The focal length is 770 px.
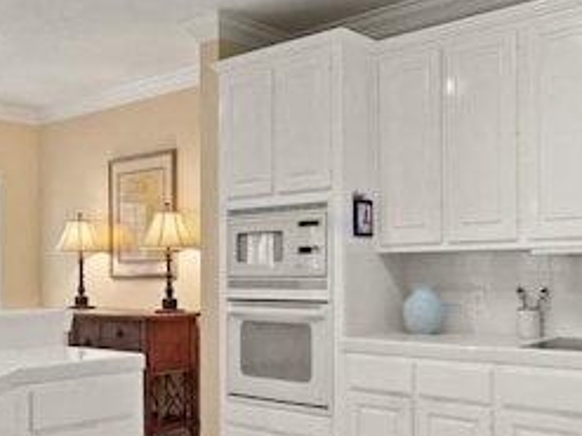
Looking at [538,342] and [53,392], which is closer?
[53,392]

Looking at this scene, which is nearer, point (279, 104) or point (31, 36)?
point (279, 104)

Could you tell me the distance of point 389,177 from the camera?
12.4ft

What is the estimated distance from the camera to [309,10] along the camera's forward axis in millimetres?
4226

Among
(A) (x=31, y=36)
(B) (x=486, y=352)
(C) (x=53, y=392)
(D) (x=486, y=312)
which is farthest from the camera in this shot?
(A) (x=31, y=36)

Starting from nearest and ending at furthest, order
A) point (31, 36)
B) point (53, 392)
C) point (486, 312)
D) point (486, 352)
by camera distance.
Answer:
point (53, 392) < point (486, 352) < point (486, 312) < point (31, 36)

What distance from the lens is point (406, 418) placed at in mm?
3347

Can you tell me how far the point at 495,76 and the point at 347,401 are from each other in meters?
1.62

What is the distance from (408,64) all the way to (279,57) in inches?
25.9

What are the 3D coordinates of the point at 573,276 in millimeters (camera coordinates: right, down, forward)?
(1287, 273, 3481)

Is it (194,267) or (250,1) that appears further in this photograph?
(194,267)

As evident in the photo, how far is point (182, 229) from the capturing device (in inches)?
201

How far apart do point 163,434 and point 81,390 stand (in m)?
2.53

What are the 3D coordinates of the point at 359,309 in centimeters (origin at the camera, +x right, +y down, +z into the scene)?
(33, 45, 370)

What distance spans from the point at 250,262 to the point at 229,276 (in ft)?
0.57

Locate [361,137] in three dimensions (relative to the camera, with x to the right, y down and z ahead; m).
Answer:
(0.34, -0.38, 3.78)

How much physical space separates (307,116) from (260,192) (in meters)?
0.47

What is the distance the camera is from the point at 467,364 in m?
3.16

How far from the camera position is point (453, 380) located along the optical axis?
319 centimetres

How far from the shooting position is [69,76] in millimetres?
5551

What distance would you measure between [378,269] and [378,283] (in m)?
0.07

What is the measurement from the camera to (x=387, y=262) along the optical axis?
393 centimetres

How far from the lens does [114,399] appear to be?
2826 mm
